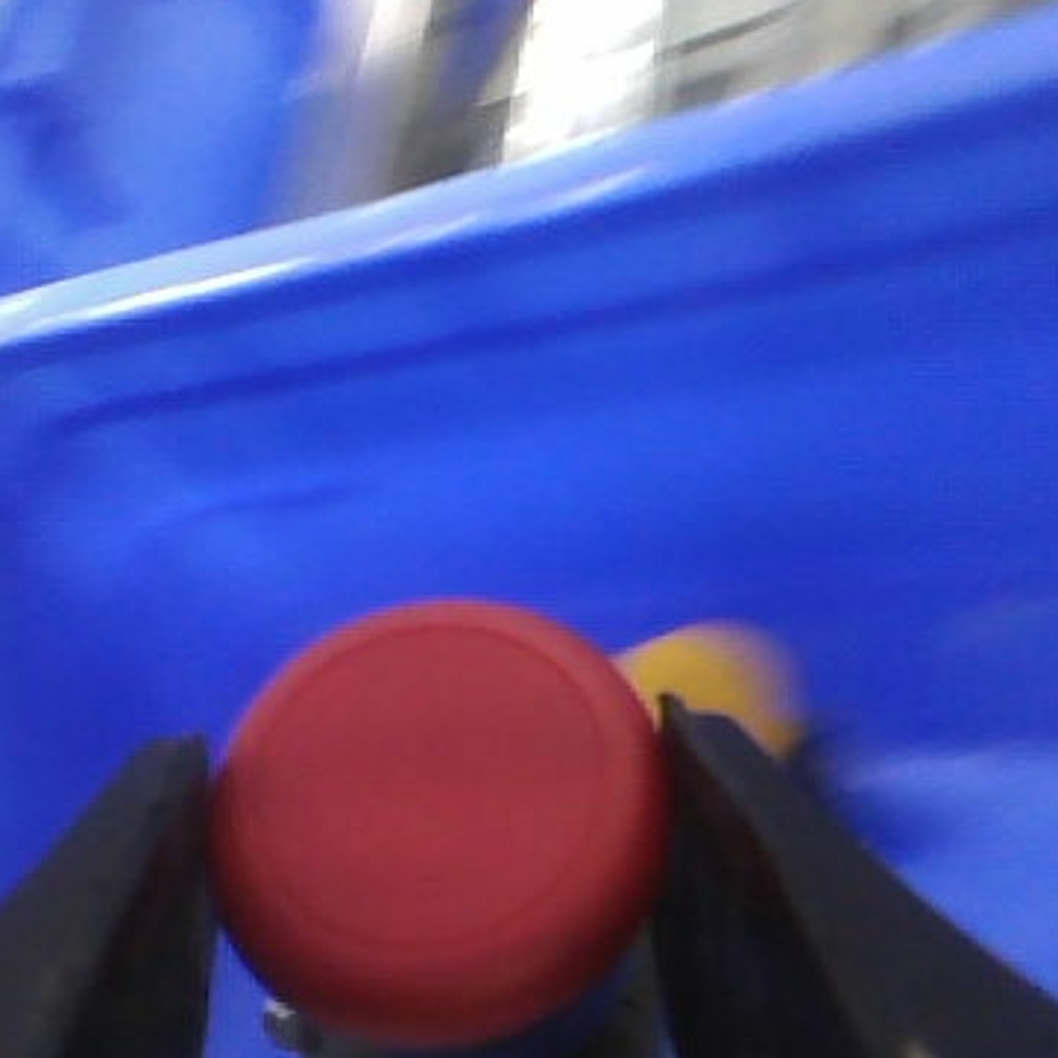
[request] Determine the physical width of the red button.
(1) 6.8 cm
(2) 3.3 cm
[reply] (2) 3.3 cm
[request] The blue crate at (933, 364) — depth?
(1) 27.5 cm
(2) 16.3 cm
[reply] (1) 27.5 cm
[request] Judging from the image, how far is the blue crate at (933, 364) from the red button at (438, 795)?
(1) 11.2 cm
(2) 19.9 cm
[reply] (2) 19.9 cm
